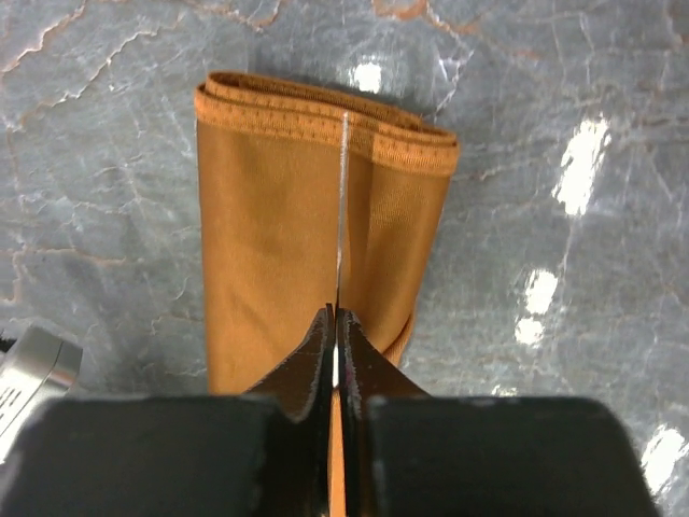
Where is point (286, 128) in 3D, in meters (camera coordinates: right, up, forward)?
(-0.017, 0.039, 0.126)

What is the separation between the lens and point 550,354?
15.6 centimetres

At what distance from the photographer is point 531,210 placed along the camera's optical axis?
13.7cm

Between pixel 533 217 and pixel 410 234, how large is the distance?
0.136ft

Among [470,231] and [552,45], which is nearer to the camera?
[552,45]

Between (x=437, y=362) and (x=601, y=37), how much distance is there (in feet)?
0.40

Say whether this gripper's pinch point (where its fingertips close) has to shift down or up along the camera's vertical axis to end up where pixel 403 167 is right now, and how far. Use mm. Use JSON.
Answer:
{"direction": "up", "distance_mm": 48}

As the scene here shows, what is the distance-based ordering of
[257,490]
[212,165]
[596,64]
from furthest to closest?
[212,165]
[596,64]
[257,490]

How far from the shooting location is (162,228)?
18.8 cm

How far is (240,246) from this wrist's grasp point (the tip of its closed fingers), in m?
0.04

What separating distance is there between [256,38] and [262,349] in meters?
0.12

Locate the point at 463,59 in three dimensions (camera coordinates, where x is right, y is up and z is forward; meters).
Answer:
(0.036, 0.059, 0.124)

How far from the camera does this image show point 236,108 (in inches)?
4.90

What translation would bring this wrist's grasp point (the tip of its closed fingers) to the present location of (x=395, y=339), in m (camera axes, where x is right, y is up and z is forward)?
(0.022, -0.010, 0.011)

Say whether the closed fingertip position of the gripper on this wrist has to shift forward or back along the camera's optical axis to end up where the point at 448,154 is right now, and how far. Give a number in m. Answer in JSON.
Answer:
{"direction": "back", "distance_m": 0.029}

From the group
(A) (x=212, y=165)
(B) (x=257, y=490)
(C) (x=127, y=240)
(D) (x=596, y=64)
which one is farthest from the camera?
(C) (x=127, y=240)

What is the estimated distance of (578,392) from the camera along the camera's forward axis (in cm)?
15.9

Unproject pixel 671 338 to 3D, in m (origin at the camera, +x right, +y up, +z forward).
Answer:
(0.110, -0.027, 0.140)

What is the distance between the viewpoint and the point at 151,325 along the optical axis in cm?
21.9

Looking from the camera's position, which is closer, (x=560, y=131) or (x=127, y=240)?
(x=560, y=131)

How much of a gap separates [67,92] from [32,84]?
0.02 m

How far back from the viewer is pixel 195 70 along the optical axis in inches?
5.98

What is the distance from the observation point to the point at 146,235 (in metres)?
0.19

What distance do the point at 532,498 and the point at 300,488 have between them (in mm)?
34

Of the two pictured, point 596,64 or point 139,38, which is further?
point 139,38

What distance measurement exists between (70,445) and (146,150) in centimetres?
16.4

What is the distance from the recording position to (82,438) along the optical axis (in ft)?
0.11
